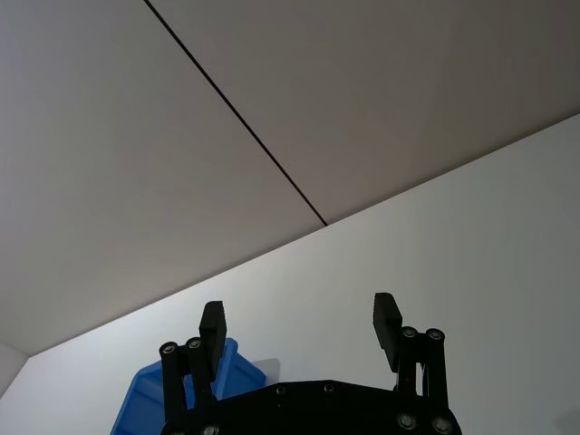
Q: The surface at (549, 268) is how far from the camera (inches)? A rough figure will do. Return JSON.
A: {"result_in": 13}
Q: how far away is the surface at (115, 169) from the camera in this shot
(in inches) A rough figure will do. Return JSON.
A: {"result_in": 22}
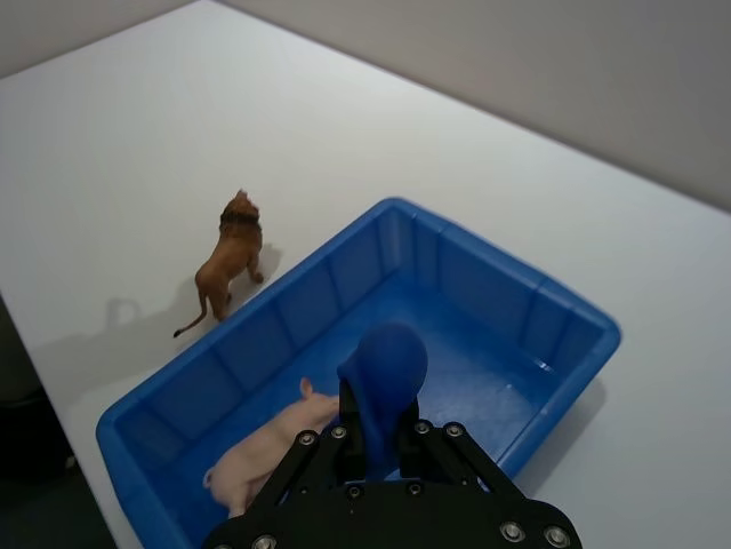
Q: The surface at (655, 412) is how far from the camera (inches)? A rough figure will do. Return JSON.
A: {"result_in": 11}
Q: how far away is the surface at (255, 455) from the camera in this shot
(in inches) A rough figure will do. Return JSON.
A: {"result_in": 10}
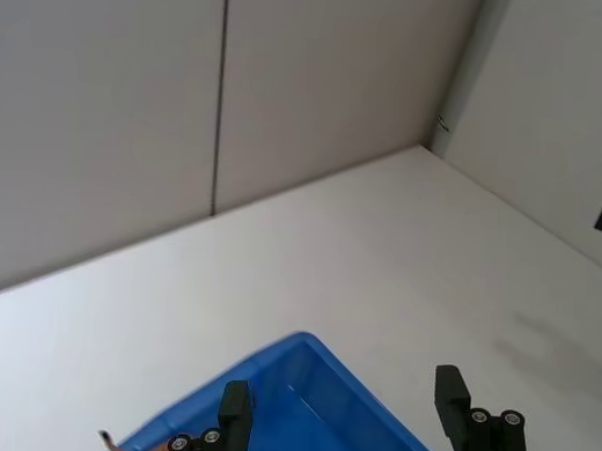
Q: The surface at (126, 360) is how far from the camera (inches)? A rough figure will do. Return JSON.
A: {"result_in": 16}
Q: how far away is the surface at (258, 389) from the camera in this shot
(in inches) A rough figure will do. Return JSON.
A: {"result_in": 14}
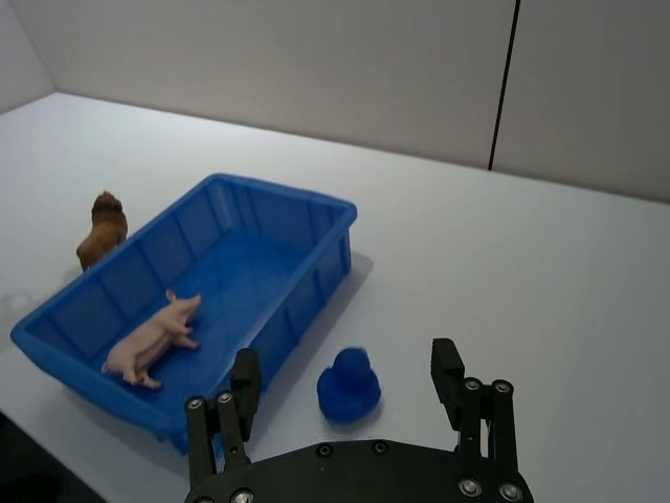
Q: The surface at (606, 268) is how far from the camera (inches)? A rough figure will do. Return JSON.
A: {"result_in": 16}
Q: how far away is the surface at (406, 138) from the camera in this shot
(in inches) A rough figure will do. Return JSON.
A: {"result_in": 23}
